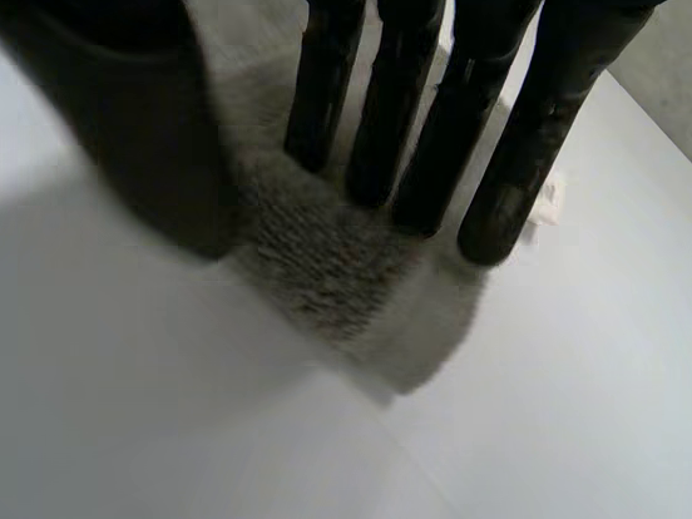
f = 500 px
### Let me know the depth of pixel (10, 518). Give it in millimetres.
93 millimetres.

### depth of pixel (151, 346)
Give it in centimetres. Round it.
12 centimetres.

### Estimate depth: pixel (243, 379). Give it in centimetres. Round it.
13 centimetres.

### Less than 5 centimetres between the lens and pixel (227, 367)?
No.

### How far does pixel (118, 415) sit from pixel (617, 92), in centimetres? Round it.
56 centimetres.

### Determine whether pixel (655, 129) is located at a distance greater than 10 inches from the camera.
Yes.

